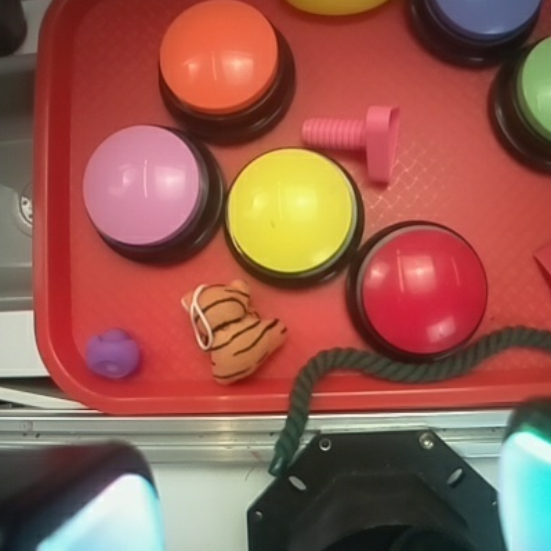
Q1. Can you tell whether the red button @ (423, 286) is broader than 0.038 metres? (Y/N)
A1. Y

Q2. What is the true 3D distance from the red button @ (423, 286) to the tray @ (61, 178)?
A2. 24.6 centimetres

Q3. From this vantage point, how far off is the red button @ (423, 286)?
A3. 25.7 centimetres

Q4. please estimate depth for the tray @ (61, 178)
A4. 29.4 centimetres

